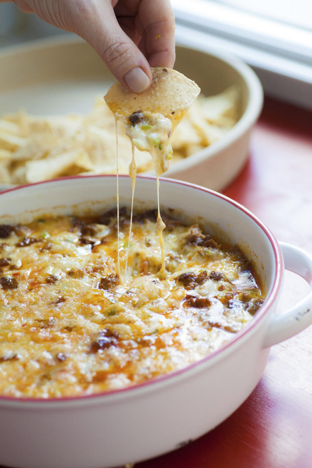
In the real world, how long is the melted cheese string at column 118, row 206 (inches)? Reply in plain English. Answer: Somewhere around 4 inches.
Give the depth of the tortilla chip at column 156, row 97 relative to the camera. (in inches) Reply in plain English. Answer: The depth is 18 inches.
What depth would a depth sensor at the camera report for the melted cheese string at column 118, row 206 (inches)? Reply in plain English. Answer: I'd say 19 inches.
